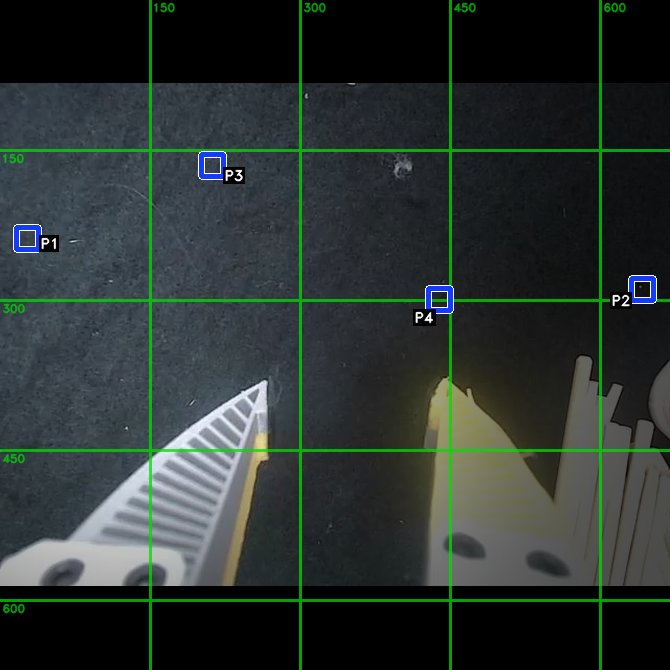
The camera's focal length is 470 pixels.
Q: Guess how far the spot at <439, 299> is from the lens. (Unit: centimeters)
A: 18.8
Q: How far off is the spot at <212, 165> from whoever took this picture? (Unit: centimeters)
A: 17.7
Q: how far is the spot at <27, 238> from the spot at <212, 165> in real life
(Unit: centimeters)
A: 7.2
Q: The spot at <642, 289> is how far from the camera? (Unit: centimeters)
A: 19.5
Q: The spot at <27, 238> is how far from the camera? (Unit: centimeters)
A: 17.4
